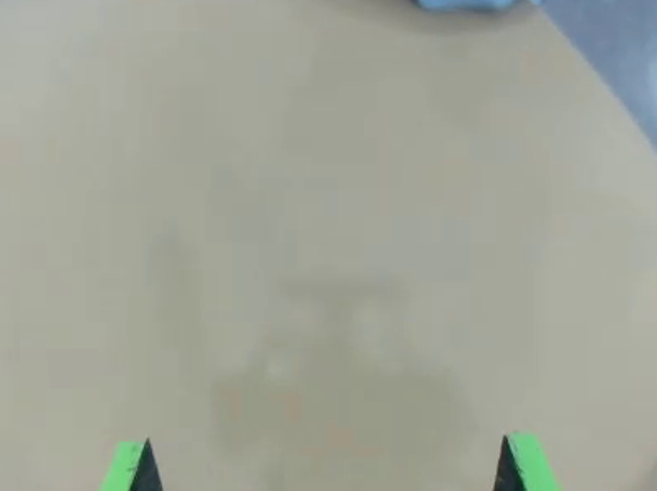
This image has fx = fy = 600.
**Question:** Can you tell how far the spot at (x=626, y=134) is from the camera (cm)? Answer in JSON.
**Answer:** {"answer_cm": 44.6}

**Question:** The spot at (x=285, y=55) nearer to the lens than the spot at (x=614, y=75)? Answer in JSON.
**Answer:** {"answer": true}

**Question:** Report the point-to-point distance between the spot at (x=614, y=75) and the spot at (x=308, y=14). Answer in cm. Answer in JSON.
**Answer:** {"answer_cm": 126.2}

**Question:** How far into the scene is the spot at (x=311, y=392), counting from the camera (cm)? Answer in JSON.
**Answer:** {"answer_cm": 40.7}

